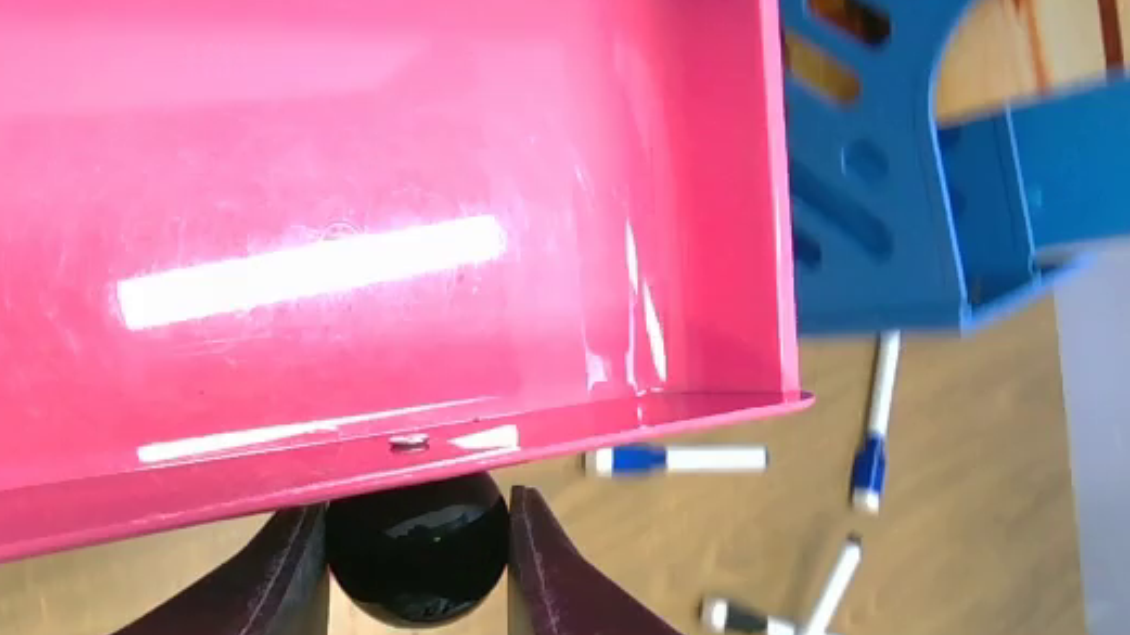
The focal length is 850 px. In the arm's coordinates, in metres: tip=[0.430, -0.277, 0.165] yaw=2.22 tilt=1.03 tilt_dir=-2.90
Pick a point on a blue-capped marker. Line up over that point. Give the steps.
Blue-capped marker: pixel (868, 475)
Going straight down, the gripper lands at: (424, 507)
Offset right in the image ≈ 0.352 m
Offset up in the image ≈ -0.013 m, ignoring height (the point only appears above the landing spot because of the viewpoint)
Image right, in the arm's axes = (cos(yaw), sin(yaw)) = (cos(2.22), sin(2.22)) = (-0.605, 0.797)
Image up, in the arm's axes = (-sin(yaw), cos(yaw)) = (-0.797, -0.605)
Move = offset right × image right + offset up × image up = 0.352 × (-0.605, 0.797) + (-0.013) × (-0.797, -0.605) = (-0.203, 0.288) m
New position = tip + move = (0.430, -0.277) + (-0.203, 0.288) = (0.227, 0.011) m
Distance to move = √((-0.203)² + 0.288²) = 0.352 m
Lined up already (within 0.02 m)? 0.352 ≥ 0.02, so no
